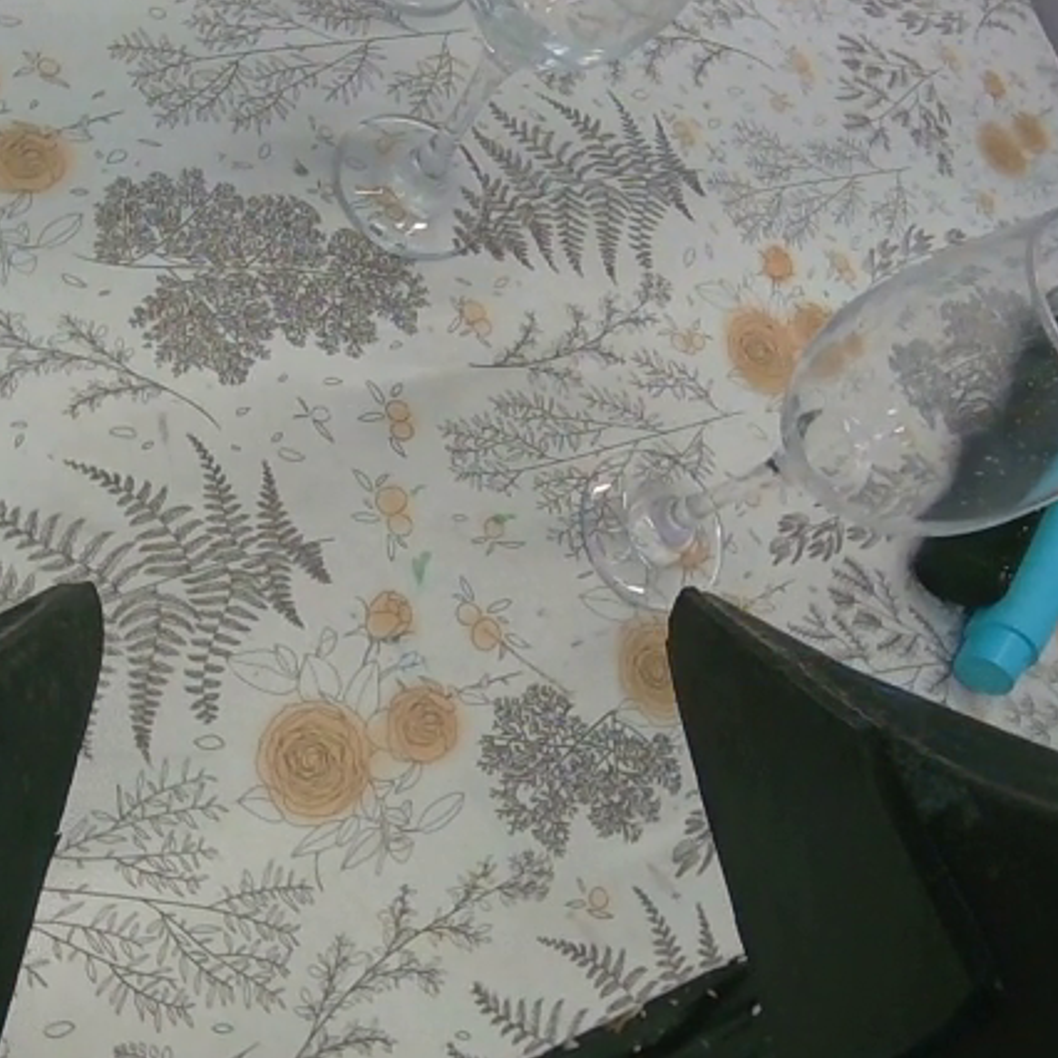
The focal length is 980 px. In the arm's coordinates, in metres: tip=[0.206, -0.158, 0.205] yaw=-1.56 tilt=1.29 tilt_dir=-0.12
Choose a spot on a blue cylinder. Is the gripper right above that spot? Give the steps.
Blue cylinder: at (1007, 634)
Where the gripper would land: (164, 753)
Gap right in the image: about 0.360 m
Gap up in the image: about 0.065 m
Image right, in the arm's axes = (cos(yaw), sin(yaw)) = (cos(-1.56), sin(-1.56)) = (0.011, -1.000)
Image up, in the arm's axes = (-sin(yaw), cos(yaw)) = (1.000, 0.011)
Move = gap right * image right + gap up * image up = 0.360 * (0.011, -1.000) + 0.065 * (1.000, 0.011) = (0.069, -0.359) m
Target = tip + move = (0.206, -0.158) + (0.069, -0.359) = (0.275, -0.517) m
Distance to move = sqrt(0.069^2 + (-0.359)^2) = 0.366 m
Lined up (within 0.02 m)? 0.366 >= 0.02, so no
